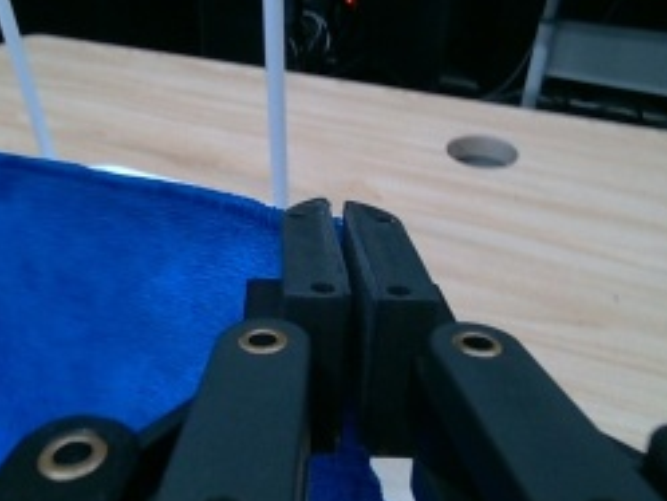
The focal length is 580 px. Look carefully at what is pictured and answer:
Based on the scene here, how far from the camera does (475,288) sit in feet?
1.001

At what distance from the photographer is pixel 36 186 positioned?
0.546 feet

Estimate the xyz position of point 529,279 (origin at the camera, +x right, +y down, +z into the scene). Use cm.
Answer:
(10.0, 1.5, 31.1)

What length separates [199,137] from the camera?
1.446 ft

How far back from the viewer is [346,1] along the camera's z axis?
6.501 feet

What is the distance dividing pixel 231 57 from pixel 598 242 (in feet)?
4.836

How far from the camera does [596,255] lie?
1.076ft

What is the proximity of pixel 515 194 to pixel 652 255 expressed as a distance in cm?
8.4

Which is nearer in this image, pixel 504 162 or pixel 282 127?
pixel 282 127

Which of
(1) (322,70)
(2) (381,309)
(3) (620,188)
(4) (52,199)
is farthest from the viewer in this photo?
(1) (322,70)

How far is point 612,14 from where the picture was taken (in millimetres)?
1685

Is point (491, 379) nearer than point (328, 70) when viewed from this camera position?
Yes

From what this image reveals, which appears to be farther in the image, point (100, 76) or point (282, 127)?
point (100, 76)

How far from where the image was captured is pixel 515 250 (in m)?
0.330

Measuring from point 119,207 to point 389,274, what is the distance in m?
0.102

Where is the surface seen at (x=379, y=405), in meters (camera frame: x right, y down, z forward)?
(0.006, 0.021, 0.082)

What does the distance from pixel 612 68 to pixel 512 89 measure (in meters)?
0.444

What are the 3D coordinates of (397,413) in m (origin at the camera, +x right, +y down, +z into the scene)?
(0.009, 0.023, 0.082)

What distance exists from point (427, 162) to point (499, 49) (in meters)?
1.711

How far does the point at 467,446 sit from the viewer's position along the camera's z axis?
6.2 cm

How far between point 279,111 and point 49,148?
16.7cm

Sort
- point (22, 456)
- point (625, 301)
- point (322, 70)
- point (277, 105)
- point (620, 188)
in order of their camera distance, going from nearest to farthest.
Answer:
point (22, 456), point (277, 105), point (625, 301), point (620, 188), point (322, 70)

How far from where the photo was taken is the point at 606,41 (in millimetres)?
1476
